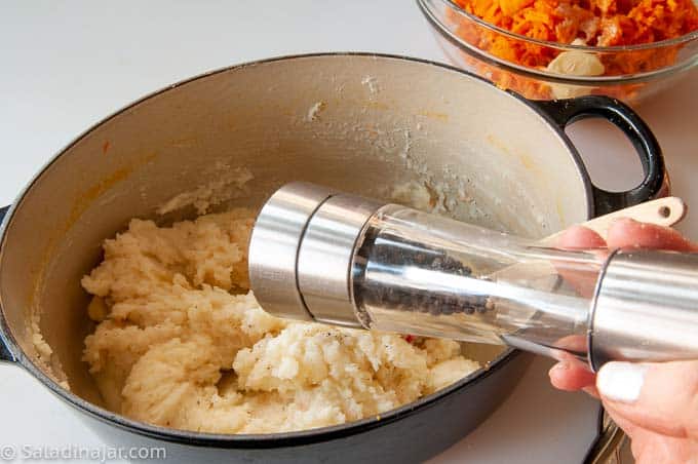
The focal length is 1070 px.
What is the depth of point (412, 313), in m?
0.441
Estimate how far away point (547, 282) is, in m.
0.415
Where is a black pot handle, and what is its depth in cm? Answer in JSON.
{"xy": [631, 132], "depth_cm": 53.8}
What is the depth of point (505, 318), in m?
0.425
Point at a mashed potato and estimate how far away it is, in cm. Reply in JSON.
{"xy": [236, 345], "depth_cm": 56.7}
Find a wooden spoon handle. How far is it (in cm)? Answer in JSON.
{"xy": [637, 213], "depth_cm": 42.2}
